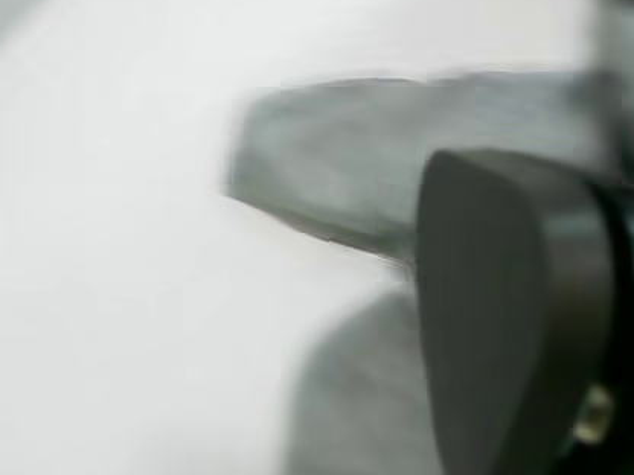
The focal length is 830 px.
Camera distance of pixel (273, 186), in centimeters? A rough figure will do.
37 cm
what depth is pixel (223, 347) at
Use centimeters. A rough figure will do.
33 cm
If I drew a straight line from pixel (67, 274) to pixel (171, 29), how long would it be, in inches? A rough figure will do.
6 in
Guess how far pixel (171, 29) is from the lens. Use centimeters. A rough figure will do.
47 cm
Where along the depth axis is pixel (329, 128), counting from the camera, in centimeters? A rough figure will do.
37 cm
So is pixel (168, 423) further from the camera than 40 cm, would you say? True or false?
false
